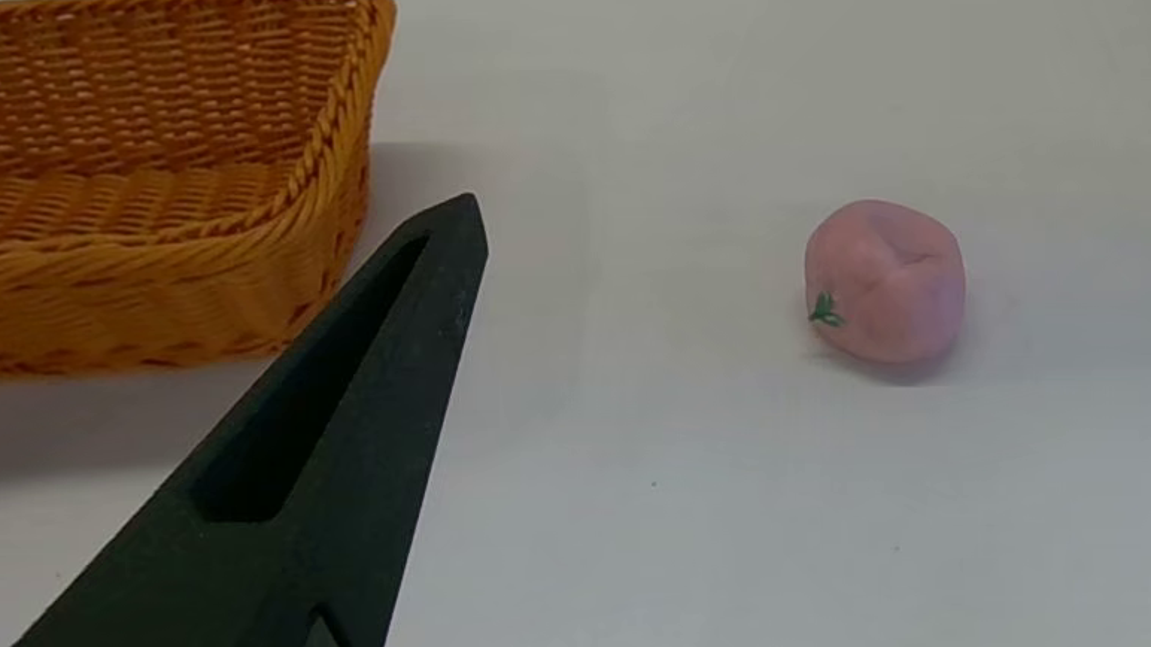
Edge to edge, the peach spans 6.0 cm.
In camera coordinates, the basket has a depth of 47.6 cm.
